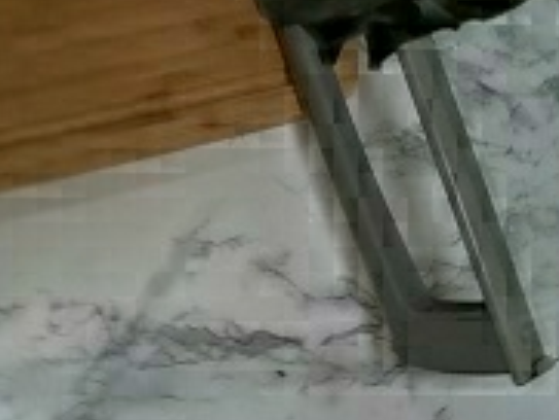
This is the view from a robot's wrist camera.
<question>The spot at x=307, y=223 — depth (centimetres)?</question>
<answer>45.0 cm.</answer>
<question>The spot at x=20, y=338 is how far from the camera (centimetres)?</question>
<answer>39.6 cm.</answer>
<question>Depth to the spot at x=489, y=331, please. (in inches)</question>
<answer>15.2 in.</answer>
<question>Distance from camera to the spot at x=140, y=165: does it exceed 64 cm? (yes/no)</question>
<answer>No.</answer>
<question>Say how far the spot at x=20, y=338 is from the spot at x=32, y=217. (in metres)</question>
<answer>0.052 m.</answer>
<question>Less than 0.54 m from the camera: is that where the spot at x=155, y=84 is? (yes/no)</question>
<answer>Yes.</answer>
